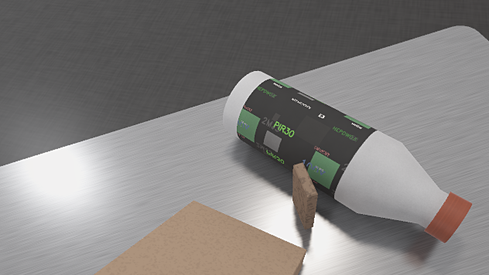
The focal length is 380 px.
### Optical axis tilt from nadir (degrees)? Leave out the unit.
36

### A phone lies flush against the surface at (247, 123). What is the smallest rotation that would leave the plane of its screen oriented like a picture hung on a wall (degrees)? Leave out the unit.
32

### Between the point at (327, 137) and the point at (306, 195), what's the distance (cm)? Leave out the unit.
4

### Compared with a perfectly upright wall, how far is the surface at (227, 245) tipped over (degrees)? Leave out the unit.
53

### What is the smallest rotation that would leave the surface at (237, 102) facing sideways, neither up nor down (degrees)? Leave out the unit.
53

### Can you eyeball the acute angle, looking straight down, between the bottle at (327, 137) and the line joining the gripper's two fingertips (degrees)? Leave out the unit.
41

